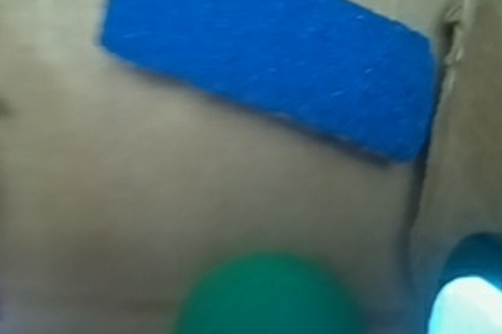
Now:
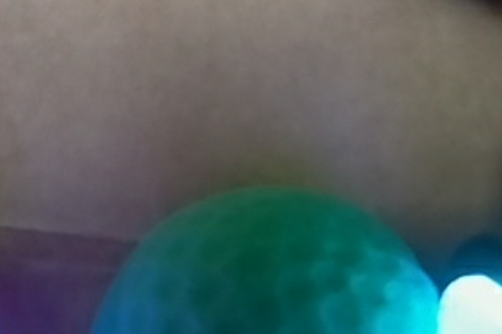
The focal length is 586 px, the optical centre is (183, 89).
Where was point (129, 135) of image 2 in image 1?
[183, 241]
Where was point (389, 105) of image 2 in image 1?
[322, 217]
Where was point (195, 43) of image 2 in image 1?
[214, 191]
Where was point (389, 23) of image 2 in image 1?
[317, 174]
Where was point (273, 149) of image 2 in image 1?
[260, 245]
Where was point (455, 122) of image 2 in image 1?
[360, 225]
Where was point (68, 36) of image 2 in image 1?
[148, 191]
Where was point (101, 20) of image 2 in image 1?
[165, 182]
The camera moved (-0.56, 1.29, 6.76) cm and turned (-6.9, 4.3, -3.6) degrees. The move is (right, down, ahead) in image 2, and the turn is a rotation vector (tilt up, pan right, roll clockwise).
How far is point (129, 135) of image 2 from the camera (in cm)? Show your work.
Match in image 1: (183, 241)
Lens distortion: small
Without the rotation = (183, 241) rotated by (6.9, -4.3, 3.6) degrees = (132, 166)
Disparity in y = 166 - 135 = 31 px
Pixels from centre = 166 - 89 = 77 px
Depth = (focal length * move down - pixels from centre * move ahead) / disparity = (586 * 1.29 - 77 * 6.76) / 31 = (755.94 - 520.52) / 31 = 235.42 / 31 = 7.6 cm
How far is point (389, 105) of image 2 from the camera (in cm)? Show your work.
Match in image 1: (322, 217)
Lens distortion: small
Without the rotation = (322, 217) rotated by (6.9, -4.3, 3.6) degrees = (268, 150)
Disparity in x = 268 - 389 = -121 px
Pixels from centre = 268 - 183 = 85 px
Depth = (focal length * move right - pixels from centre * move ahead) / disparity = (586 * (-0.56) - 85 * 6.76) / (-121) = (-328.16 - 574.6) / (-121) = -902.76 / (-121) = 7.5 cm
